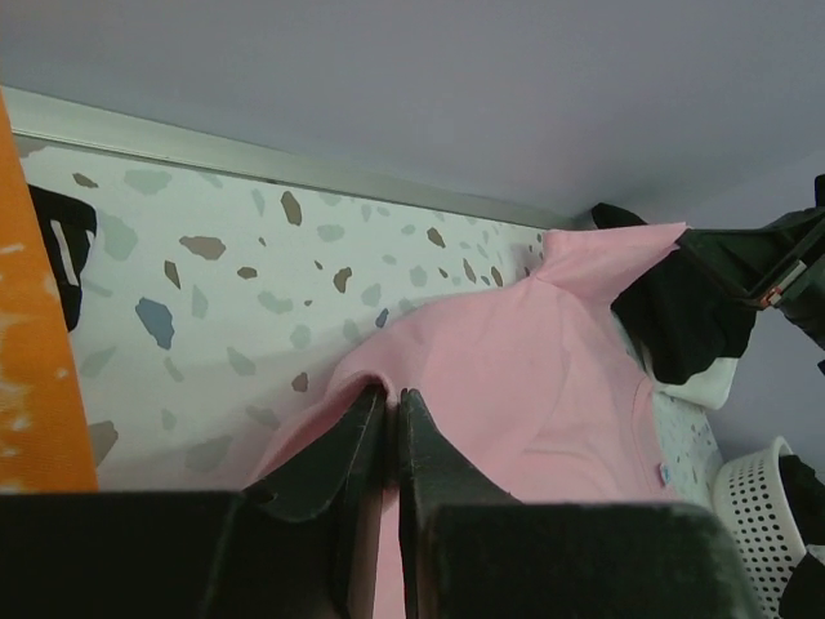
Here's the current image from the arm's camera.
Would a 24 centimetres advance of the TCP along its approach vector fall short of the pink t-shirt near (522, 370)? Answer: no
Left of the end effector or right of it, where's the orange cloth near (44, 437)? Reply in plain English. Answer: Measured against the claw, the orange cloth near (44, 437) lies left.
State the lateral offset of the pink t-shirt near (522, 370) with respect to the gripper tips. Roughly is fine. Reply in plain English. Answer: Relative to the jaws, the side-to-side position of the pink t-shirt near (522, 370) is 9 centimetres to the right.
